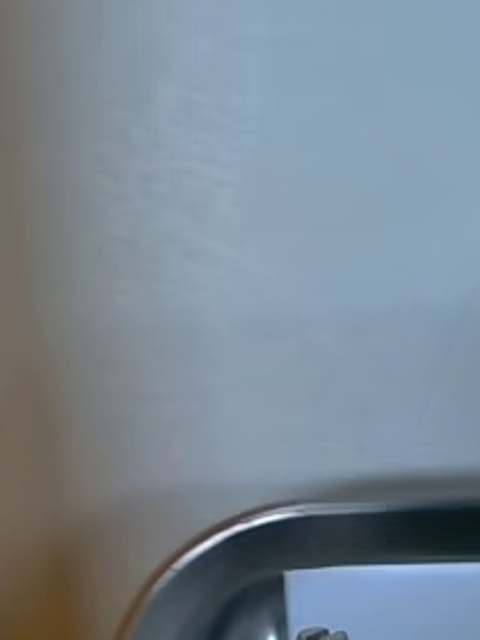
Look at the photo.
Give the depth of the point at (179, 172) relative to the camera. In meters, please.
0.172 m from the camera.
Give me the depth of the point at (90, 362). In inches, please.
Around 7.0 in.
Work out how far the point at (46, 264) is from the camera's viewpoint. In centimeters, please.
17.7 cm.
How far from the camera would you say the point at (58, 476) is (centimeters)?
Depth: 18.2 cm.
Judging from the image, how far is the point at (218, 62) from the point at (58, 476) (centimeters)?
Close to 8.5 cm.
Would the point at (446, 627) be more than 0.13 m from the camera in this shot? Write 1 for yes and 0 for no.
1
